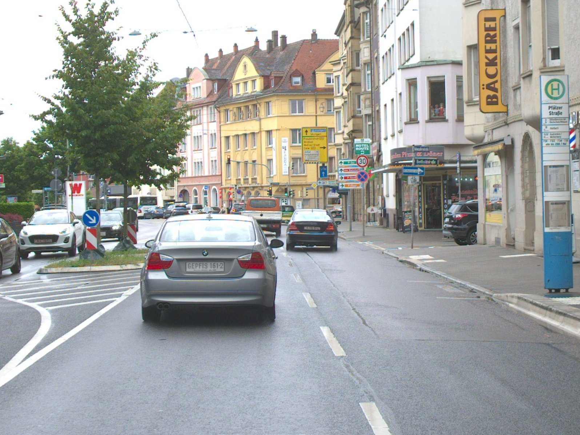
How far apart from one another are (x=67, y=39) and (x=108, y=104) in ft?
7.31

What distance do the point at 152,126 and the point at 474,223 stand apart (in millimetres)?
16732

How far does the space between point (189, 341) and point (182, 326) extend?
183 cm

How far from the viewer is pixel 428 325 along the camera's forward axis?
16.4 m

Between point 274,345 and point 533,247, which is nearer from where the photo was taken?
point 274,345

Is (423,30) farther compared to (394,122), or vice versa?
(394,122)

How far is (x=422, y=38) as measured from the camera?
59247mm

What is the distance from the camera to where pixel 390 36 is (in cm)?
7447

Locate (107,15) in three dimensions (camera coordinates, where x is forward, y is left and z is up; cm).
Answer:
(3075, 451, 497)

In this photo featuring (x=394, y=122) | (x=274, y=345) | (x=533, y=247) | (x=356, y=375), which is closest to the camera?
(x=356, y=375)

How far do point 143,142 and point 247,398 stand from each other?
2163cm

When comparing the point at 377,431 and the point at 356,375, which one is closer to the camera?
the point at 377,431

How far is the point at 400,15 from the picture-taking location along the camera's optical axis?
69.4m

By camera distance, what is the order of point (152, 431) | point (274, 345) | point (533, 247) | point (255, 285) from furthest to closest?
point (533, 247) > point (255, 285) > point (274, 345) > point (152, 431)

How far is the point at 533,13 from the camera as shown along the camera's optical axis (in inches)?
1246

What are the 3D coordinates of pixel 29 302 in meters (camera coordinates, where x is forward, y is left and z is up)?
(20.96, 4.39, -1.42)

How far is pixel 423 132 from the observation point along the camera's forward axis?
56700 mm

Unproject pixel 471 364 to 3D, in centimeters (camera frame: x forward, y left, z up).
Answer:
(1239, -179, -145)

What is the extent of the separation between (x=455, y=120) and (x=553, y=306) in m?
38.4

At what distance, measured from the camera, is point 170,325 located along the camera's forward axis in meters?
15.9

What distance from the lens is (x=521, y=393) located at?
34.7 feet

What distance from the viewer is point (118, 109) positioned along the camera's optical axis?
30.3 meters

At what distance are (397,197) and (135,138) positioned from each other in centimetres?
4305
